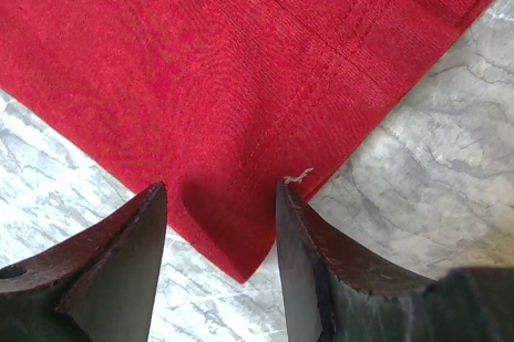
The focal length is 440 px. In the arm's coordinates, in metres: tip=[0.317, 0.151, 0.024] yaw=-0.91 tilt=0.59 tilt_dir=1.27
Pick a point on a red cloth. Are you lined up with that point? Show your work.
Red cloth: at (215, 32)
Going straight down, the gripper lands at: (232, 179)
Offset right in the image ≈ -0.006 m
Offset up in the image ≈ 0.053 m
Image right, in the arm's axes = (cos(yaw), sin(yaw)) = (cos(-0.91), sin(-0.91)) = (0.614, -0.790)
Image up, in the arm's axes = (-sin(yaw), cos(yaw)) = (0.790, 0.614)
Move = offset right × image right + offset up × image up = -0.006 × (0.614, -0.790) + 0.053 × (0.790, 0.614) = (0.038, 0.037) m
Goal = tip + move = (0.317, 0.151) + (0.038, 0.037) = (0.355, 0.188) m
Distance to move = √(0.038² + 0.037²) = 0.053 m
Lined up (within 0.02 m)? 0.053 ≥ 0.02, so no
